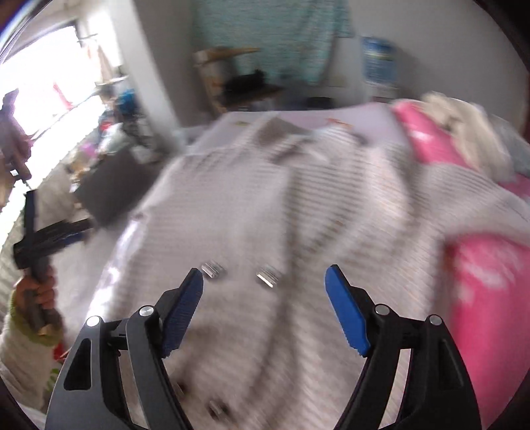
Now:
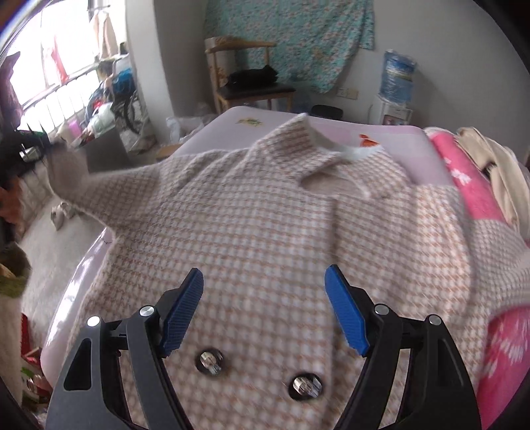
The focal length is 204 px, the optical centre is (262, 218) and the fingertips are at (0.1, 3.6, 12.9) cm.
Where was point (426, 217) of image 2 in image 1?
[371, 169]
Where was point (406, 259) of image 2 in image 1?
[349, 200]
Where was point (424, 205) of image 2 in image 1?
[369, 160]
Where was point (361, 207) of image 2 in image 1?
[318, 170]
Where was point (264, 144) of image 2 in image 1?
[246, 138]
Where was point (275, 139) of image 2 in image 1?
[257, 134]
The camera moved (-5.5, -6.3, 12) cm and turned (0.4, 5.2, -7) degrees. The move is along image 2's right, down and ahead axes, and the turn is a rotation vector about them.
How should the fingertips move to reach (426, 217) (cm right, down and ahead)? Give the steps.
Same point in image 1: (371, 169)
Lens distortion: too large to triangulate
Estimated depth: about 22.2 cm
Right of the camera: about 23.5 cm
Down from the camera: about -0.2 cm
From the fingertips = (right, down, depth) - fingertips = (23.5, -0.2, 22.2) - (0.1, 3.6, 12.9) = (23.4, -3.8, 9.3) cm
Would the fingertips close on that exact spot? no
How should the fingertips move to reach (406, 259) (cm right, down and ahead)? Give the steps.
Same point in image 1: (349, 200)
Lens distortion: too large to triangulate
Estimated depth: about 19.0 cm
Right of the camera: about 16.7 cm
Down from the camera: about 4.7 cm
From the fingertips = (right, down, depth) - fingertips = (16.7, 4.7, 19.0) - (0.1, 3.6, 12.9) = (16.6, 1.1, 6.1) cm
Would the fingertips close on that exact spot? no
